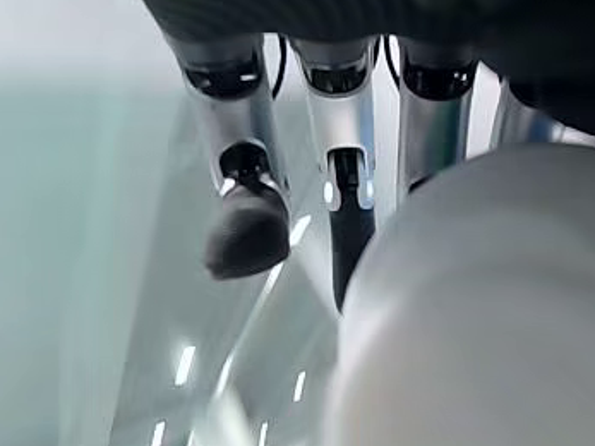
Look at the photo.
How far is it from the spot at [204, 120] over to the spot at [395, 319]? (Unit: millimeters) Roughly is fine.
approx. 85 millimetres

In the actual world, the spot at [400, 285] is how far from the spot at [499, 431]? (Unit: millimeters) Roughly is fine.
approx. 26 millimetres

is the spot at [268, 179] further away than 89 millimetres from cam
True or false?
true

Where along the depth axis is the spot at [204, 120], counting from the camera? (Unit: millimeters) Roughly is fine.
approx. 142 millimetres

